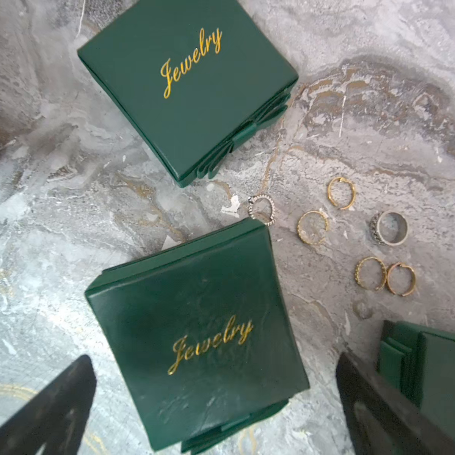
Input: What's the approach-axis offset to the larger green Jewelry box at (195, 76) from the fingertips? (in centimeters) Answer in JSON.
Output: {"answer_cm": 9.1}
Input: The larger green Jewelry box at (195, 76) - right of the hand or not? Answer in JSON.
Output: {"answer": false}
